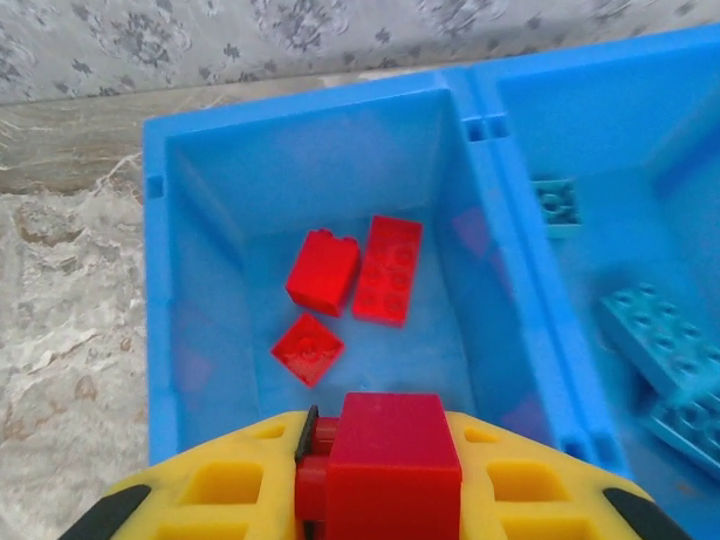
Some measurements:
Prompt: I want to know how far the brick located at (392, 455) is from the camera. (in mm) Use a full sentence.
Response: The brick located at (392, 455) is at a depth of 64 millimetres.

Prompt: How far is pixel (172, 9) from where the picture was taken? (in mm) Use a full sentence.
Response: Seen from the camera, pixel (172, 9) lies at a depth of 312 millimetres.

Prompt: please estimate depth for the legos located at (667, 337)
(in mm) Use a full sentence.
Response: As far as I can tell, the legos located at (667, 337) is 234 millimetres from the camera.

